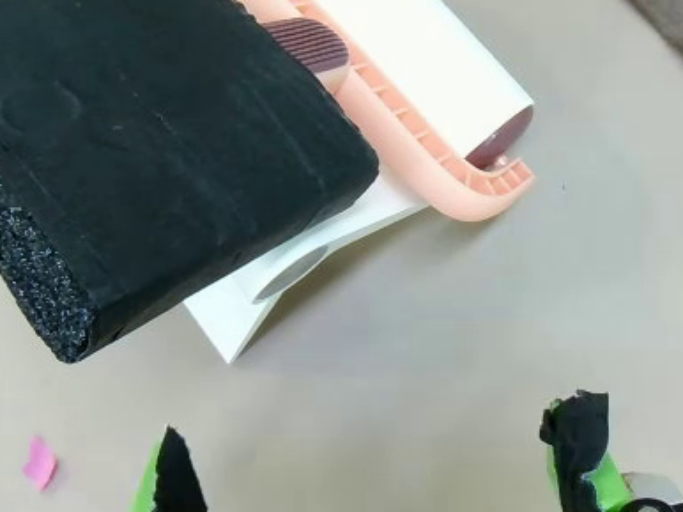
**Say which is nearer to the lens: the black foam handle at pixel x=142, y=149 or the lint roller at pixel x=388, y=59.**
The black foam handle

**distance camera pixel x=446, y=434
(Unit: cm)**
Roughly 22.9 cm

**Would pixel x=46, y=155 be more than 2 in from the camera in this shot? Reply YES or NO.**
YES

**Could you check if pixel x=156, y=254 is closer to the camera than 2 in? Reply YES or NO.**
NO

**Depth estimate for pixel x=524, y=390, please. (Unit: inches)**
Roughly 8.9 in

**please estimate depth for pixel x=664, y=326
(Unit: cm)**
Roughly 22.1 cm

